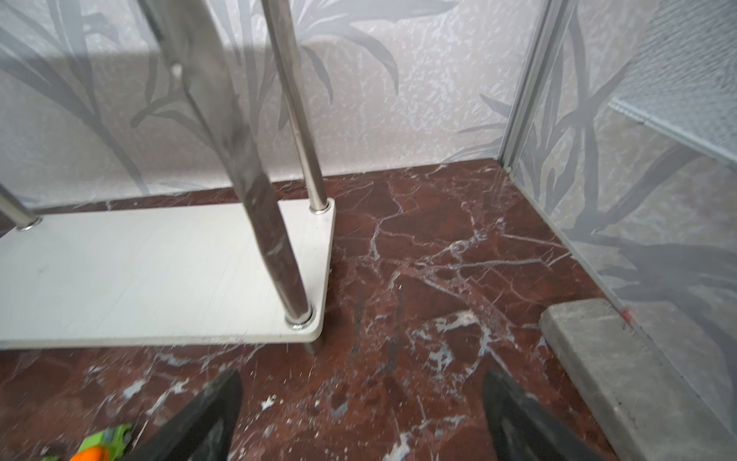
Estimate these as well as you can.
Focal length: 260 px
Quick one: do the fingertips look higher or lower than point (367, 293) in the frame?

lower

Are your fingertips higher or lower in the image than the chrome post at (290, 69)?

lower

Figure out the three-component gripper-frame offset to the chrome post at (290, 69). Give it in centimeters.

left by 6.3 cm, up by 10.6 cm, forward by 23.4 cm

